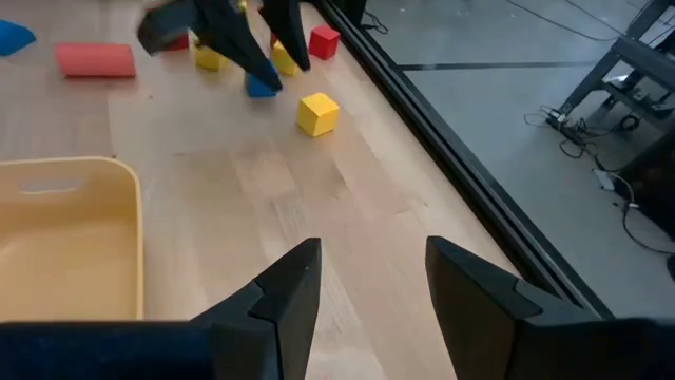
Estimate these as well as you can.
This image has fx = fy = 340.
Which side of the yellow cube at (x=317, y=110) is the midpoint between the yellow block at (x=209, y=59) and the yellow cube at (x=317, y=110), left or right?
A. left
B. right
A. left
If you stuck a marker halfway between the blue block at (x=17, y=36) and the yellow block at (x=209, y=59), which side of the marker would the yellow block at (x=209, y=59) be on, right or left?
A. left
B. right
B. right
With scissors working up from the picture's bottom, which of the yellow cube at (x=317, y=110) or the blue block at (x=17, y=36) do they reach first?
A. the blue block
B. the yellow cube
B. the yellow cube
